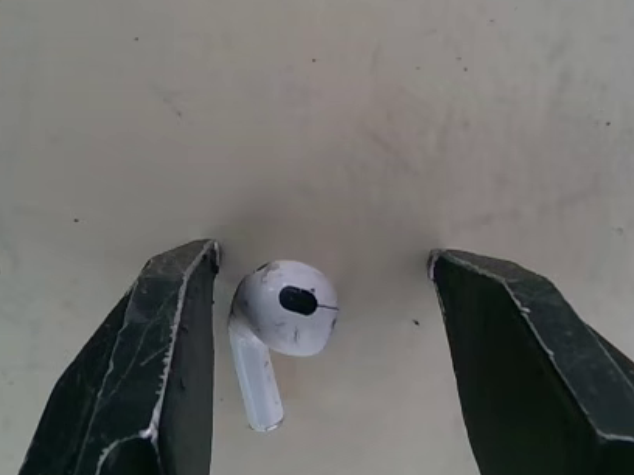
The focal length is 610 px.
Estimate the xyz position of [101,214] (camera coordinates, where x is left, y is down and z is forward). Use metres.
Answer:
(0.034, -0.004, 0.096)

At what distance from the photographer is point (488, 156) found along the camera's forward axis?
10.1 centimetres

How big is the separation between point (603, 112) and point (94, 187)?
83 millimetres

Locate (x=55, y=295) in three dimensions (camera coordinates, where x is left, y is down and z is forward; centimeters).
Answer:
(4.3, 1.0, 9.9)

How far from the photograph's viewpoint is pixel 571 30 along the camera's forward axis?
0.318 ft

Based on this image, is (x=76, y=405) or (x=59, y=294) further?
(x=59, y=294)

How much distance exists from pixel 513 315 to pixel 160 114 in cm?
5.8

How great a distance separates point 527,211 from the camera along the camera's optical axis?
0.10 metres

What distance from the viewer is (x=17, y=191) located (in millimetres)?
94

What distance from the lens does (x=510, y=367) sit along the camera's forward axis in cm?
7.4

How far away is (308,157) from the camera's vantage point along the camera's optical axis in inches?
3.84

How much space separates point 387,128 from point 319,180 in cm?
1.4

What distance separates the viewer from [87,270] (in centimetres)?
9.8

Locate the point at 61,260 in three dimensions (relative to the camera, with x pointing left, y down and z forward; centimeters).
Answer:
(4.2, 0.4, 9.8)

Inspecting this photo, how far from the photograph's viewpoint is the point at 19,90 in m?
0.09

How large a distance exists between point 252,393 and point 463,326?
1.49 inches

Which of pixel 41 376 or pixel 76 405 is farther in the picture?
pixel 41 376

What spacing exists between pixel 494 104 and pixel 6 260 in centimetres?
8.3

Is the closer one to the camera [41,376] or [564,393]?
[564,393]

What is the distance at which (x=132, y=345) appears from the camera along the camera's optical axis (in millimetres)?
67
